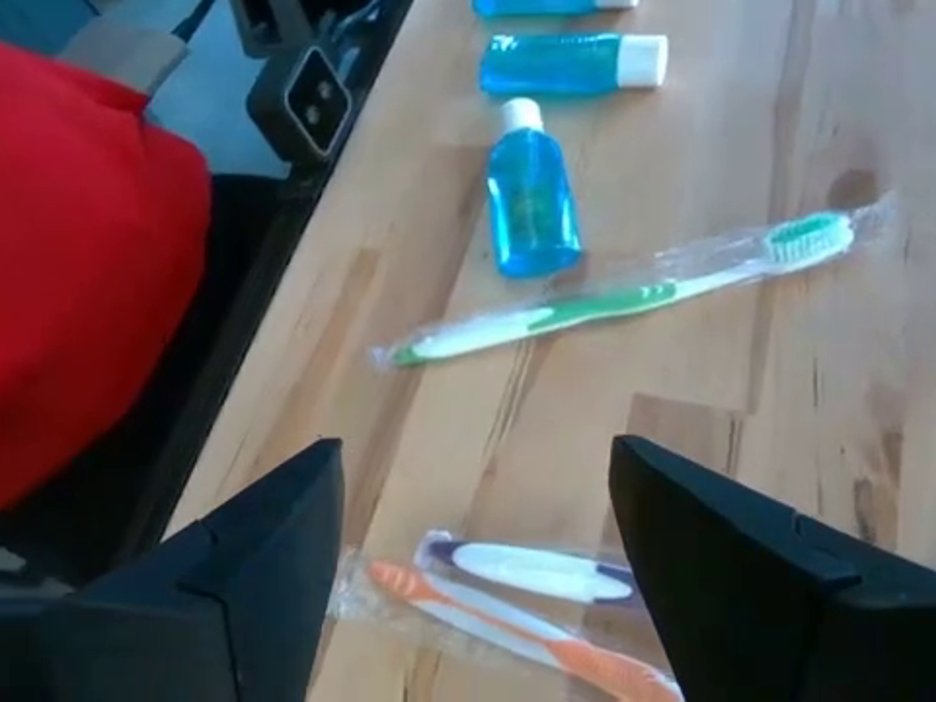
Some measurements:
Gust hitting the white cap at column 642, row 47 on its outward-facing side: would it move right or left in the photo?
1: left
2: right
1
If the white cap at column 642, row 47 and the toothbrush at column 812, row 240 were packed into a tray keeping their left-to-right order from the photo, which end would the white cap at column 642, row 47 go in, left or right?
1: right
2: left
2
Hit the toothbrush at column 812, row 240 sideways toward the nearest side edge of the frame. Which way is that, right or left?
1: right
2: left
1
